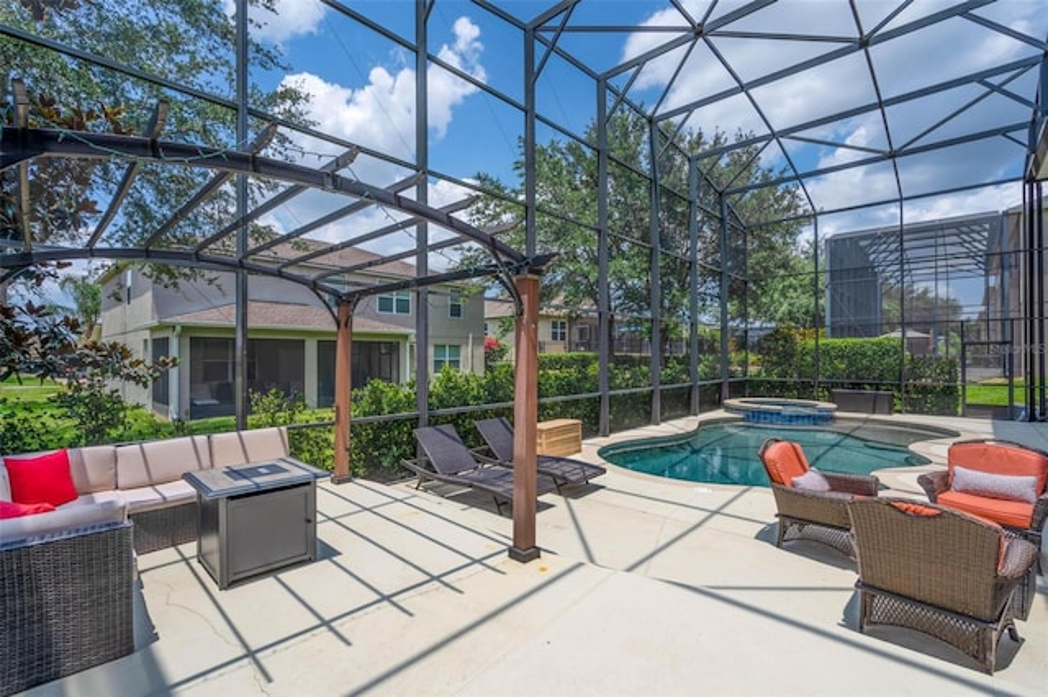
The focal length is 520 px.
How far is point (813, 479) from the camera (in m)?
4.777
